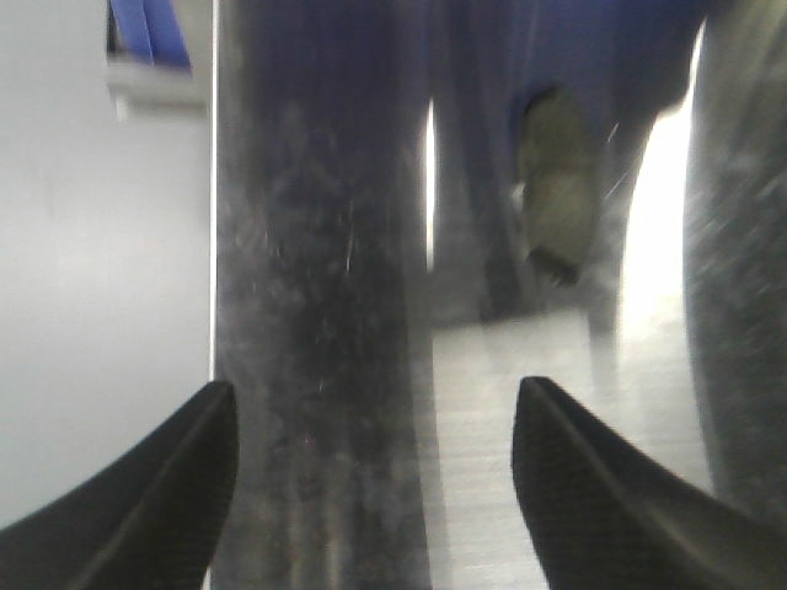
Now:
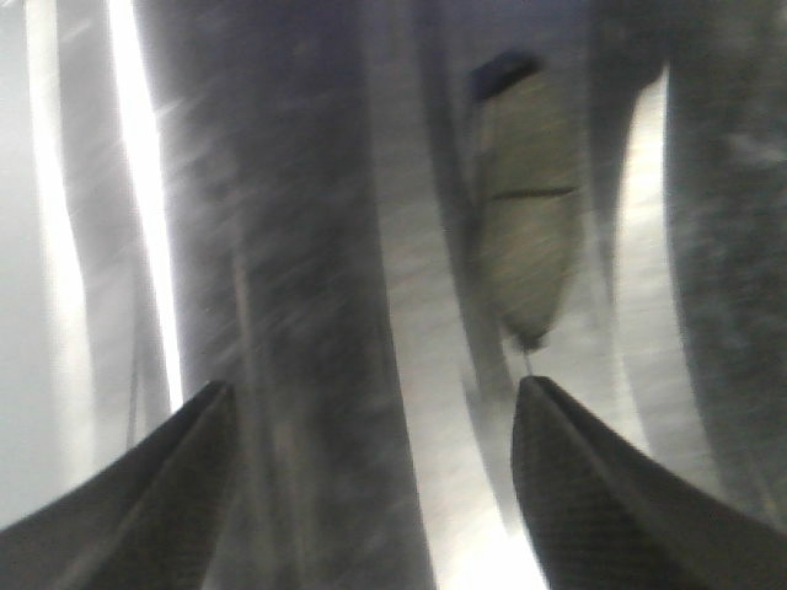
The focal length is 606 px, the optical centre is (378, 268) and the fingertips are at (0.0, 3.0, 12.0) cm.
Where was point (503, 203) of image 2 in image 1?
[537, 175]
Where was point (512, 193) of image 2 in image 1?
[543, 166]
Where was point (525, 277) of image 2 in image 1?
[557, 226]
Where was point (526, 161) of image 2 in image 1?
[553, 147]
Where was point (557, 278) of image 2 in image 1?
[583, 229]
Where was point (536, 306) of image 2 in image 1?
[566, 251]
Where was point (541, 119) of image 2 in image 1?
[566, 123]
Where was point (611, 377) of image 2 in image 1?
[630, 315]
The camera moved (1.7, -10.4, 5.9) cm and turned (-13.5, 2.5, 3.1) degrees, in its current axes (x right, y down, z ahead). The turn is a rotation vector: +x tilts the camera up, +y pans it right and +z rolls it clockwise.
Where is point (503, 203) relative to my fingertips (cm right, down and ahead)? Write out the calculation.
Same point in image 1: (537, 175)
Lens distortion: small
With the camera's turn undone = (537, 175) rotated by (13.5, -2.5, -3.1) degrees = (509, 14)
Shift in y = 14 - 203 = -189 px
Pixels from centre = 14 - 268 = -254 px
Depth = (focal length * move down - pixels from centre * move ahead) / shift = (606 * (-10.4) - (-254) * 5.9) / (-189) = (-6302.4 - (-1498.6)) / (-189) = -4803.8 / (-189) = 25.4 cm
Right of the camera = (x - centre x) * depth / focal length = (503 - 378) * 25.4 / 606 = 5.2 cm
Down from the camera = (y - centre y) * depth / focal length = (203 - 268) * 25.4 / 606 = -2.7 cm
From the fingertips = (right, down, depth) - fingertips = (5.2, -2.7, 25.4) - (0.0, 3.0, 12.0) = (5.2, -5.7, 13.4) cm
Between the fingers? no
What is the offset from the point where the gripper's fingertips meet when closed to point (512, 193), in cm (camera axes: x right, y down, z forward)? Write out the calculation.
Same point in image 1: (543, 166)
Lens distortion: small
With the camera's turn undone = (543, 166) rotated by (13.5, -2.5, -3.1) degrees = (516, 3)
Shift in y = 3 - 193 = -190 px
Pixels from centre = 3 - 268 = -265 px
Depth = (focal length * move down - pixels from centre * move ahead) / shift = (606 * (-10.4) - (-265) * 5.9) / (-190) = (-6302.4 - (-1563.5)) / (-190) = -4738.9 / (-190) = 24.9 cm
Right of the camera = (x - centre x) * depth / focal length = (512 - 378) * 24.9 / 606 = 5.5 cm
Down from the camera = (y - centre y) * depth / focal length = (193 - 268) * 24.9 / 606 = -3.1 cm
From the fingertips = (right, down, depth) - fingertips = (5.5, -3.1, 24.9) - (0.0, 3.0, 12.0) = (5.5, -6.1, 12.9) cm
Between the fingers? no
